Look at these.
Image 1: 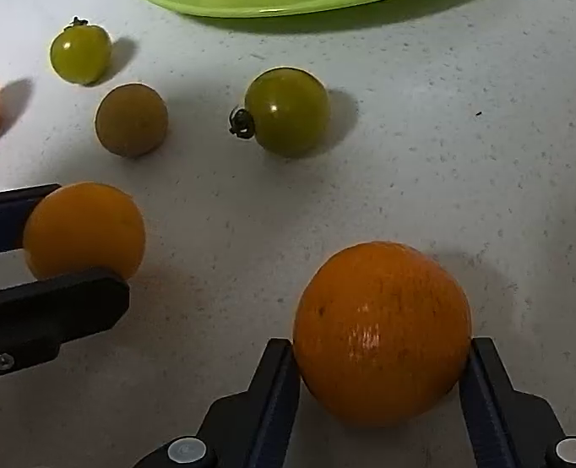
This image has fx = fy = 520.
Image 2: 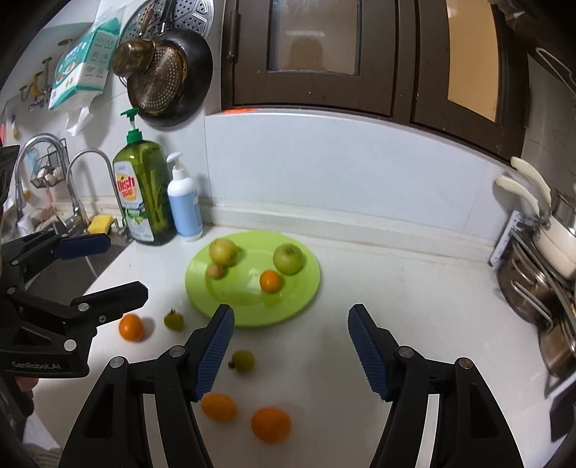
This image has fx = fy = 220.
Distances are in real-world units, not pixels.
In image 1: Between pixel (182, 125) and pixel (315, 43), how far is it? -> around 64 mm
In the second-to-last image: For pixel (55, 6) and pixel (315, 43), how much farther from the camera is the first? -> around 82 mm
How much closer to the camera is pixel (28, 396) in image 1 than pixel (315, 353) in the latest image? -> 111 mm
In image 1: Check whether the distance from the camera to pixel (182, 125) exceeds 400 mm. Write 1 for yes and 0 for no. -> 0
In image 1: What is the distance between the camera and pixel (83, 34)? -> around 207 mm
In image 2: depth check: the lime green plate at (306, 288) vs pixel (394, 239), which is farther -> pixel (394, 239)
